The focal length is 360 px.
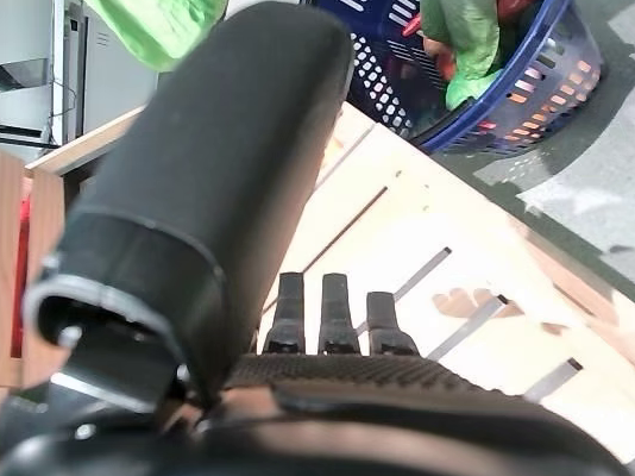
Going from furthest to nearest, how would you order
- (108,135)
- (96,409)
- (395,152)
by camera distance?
(108,135) → (395,152) → (96,409)

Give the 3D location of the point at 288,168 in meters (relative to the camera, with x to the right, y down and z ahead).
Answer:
(-0.006, -0.013, 0.068)

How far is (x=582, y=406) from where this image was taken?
286mm

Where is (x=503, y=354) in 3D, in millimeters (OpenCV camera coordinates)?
(169, 107, 333)

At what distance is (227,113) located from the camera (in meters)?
0.063

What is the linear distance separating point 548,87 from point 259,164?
0.533m

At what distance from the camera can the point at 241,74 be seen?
0.069 metres

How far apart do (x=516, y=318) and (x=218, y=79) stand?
1.145 feet

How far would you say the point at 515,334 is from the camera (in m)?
0.331

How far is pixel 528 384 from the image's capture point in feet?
1.033

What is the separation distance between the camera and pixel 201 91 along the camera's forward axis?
6.5 cm

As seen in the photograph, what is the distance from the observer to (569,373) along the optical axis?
0.979ft

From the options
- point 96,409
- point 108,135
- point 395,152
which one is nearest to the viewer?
point 96,409

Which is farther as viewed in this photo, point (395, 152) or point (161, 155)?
point (395, 152)

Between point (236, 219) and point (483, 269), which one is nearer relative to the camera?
point (236, 219)

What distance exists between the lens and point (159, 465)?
0.041 metres

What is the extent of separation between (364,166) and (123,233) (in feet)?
1.055

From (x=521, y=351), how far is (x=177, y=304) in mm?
354

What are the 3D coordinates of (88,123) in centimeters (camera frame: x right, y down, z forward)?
(-96.2, -47.9, 150.0)

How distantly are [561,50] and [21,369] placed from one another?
65.6 cm

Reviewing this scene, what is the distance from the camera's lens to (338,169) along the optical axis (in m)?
0.349

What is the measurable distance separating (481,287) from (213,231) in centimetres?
35.6
